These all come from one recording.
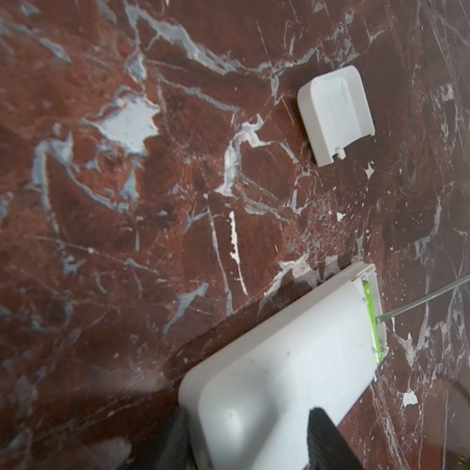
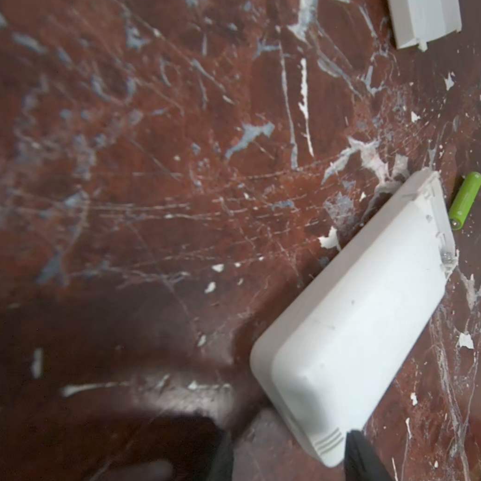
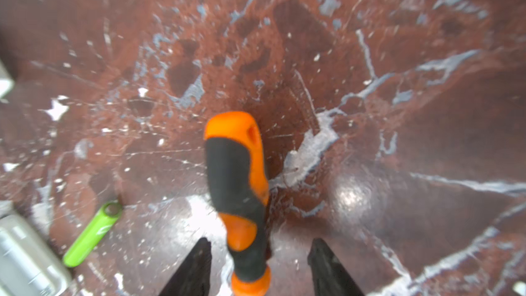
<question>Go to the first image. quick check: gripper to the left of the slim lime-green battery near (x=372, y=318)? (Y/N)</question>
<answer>Y</answer>
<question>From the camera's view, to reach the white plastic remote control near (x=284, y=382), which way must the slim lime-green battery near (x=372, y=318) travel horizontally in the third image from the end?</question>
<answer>left</answer>
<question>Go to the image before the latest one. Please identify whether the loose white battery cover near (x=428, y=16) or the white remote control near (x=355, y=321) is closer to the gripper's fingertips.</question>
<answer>white remote control</answer>
